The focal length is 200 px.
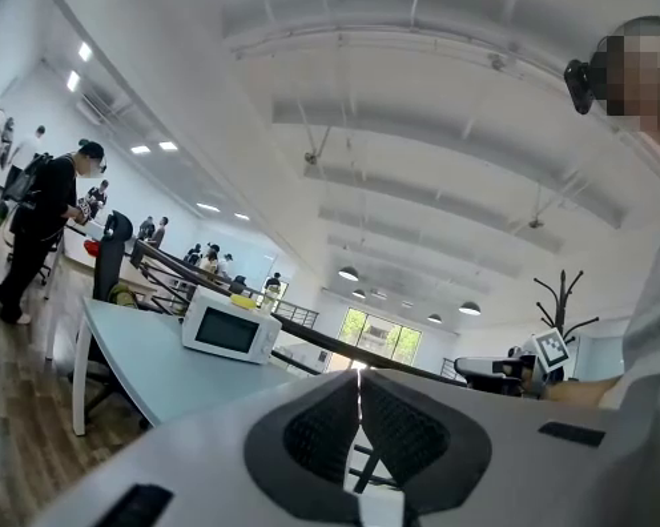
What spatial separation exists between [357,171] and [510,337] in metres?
5.819

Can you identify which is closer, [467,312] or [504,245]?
[504,245]

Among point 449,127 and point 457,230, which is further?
point 457,230

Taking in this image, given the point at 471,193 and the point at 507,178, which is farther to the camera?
the point at 471,193

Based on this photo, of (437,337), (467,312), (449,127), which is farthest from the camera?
(437,337)

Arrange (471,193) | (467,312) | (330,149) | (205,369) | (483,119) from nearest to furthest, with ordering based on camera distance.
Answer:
(205,369), (483,119), (471,193), (330,149), (467,312)

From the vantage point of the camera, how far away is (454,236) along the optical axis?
4036mm

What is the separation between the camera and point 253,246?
626.8cm

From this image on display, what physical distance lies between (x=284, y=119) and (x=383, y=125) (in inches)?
61.09

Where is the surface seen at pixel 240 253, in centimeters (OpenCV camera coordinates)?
(-284.4, -33.0, 619.6)

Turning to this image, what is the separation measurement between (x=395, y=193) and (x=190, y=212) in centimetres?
656.3

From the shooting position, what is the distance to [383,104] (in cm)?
209.7

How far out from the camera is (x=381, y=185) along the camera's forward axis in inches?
143.50

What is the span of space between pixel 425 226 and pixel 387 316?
329.8 centimetres

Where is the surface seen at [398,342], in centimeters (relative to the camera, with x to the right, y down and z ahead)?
(219.1, 258.0, 596.9)

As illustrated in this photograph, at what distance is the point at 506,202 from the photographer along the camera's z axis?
255.9 cm

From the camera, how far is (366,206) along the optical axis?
4573mm

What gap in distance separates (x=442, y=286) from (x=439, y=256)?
157.8 centimetres

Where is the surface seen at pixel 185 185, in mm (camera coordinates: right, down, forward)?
(-4492, -2418, 5461)

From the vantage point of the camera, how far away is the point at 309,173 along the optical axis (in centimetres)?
413.9

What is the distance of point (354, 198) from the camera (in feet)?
14.597

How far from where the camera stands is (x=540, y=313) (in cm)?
339.2

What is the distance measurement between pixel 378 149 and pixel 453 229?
2.361m
